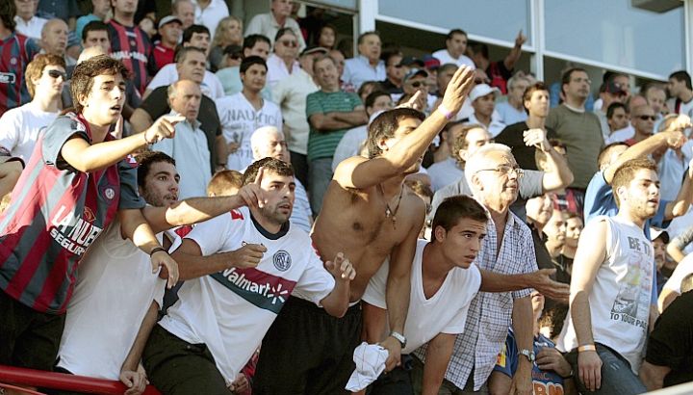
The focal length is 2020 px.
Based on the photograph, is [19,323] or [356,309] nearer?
[19,323]

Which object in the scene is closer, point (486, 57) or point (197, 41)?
point (197, 41)

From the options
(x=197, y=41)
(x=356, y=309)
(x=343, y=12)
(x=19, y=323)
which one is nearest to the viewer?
(x=19, y=323)

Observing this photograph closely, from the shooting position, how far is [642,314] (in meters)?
11.9

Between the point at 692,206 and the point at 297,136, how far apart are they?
3.61 metres

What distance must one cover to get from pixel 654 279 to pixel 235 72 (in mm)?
7311

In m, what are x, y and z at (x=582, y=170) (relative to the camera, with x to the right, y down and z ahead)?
(2.28, -0.26, 19.52)

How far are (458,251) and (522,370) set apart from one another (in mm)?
1073

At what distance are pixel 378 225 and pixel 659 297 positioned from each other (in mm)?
3390

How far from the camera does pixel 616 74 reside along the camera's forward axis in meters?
28.8

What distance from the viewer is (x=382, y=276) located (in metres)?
10.7

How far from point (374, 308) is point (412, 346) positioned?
11.3 inches

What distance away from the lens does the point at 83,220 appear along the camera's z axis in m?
8.70

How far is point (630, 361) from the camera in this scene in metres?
11.6

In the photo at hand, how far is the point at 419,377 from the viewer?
11.0 m

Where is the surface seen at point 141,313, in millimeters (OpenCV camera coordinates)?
(-951, 539, 9406)

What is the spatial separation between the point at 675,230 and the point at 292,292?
30.2 feet

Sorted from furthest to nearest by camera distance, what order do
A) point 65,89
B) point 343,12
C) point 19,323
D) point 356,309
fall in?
point 343,12 > point 65,89 > point 356,309 > point 19,323

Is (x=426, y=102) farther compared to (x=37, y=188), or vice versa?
(x=426, y=102)

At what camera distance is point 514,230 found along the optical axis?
441 inches

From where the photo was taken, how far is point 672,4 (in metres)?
31.4

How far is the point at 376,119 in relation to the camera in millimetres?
10617

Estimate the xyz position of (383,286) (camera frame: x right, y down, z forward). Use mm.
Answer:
(196, 471, 10695)
